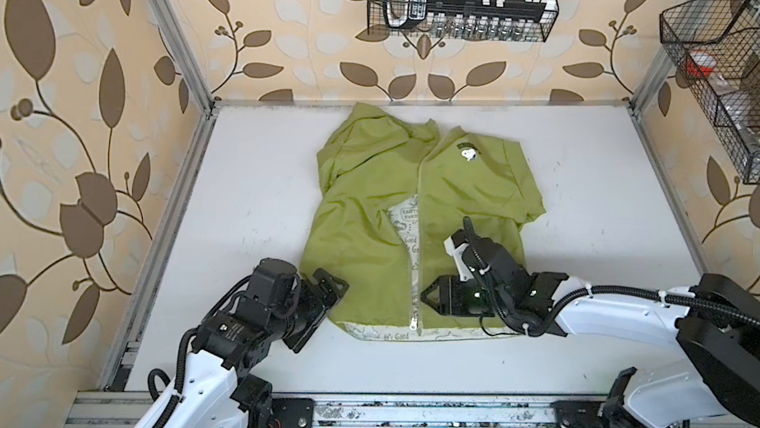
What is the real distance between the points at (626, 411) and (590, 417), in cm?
14.1
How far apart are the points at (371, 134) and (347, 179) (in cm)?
14.5
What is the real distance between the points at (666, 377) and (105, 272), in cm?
94.1
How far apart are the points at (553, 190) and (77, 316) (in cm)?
97.6
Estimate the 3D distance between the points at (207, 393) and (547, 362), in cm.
58.6
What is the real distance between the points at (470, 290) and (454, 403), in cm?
20.9
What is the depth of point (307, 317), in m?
0.727
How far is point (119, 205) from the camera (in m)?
0.900
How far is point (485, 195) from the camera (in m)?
0.975
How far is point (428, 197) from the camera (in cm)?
100.4
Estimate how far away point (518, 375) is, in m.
0.803
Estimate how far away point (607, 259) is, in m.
0.961
